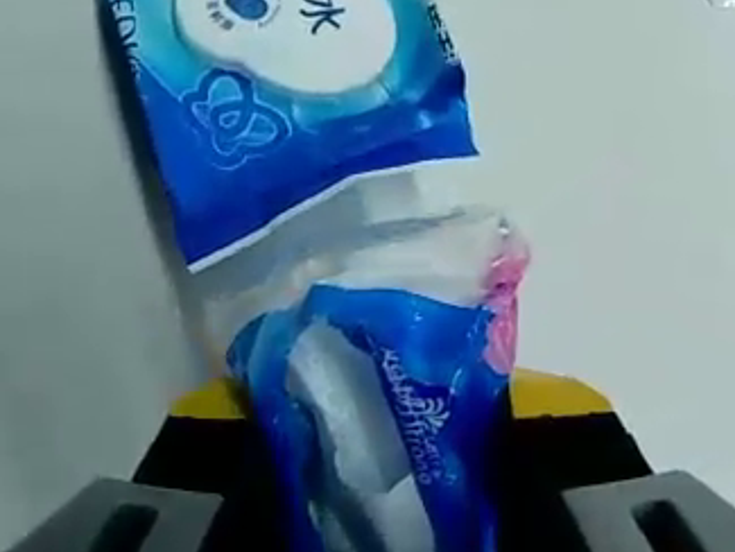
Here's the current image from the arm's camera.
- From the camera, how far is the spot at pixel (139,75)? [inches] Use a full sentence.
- From the viewpoint of this photo, the spot at pixel (139,75) is 4.7 inches away.
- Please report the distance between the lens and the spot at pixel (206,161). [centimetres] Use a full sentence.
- The estimated depth of the spot at pixel (206,161) from the camera is 12.9 centimetres.
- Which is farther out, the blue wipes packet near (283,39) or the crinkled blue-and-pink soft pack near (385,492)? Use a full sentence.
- Seen from the camera, of the blue wipes packet near (283,39) and the crinkled blue-and-pink soft pack near (385,492) the further one is the blue wipes packet.
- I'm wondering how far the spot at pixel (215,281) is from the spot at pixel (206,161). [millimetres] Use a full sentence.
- Measured point to point, the spot at pixel (206,161) and the spot at pixel (215,281) are 54 millimetres apart.
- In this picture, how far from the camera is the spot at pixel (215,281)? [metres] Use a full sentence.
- Along the camera's viewing axis, the spot at pixel (215,281) is 0.169 metres out.
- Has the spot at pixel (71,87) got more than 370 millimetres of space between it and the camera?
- no
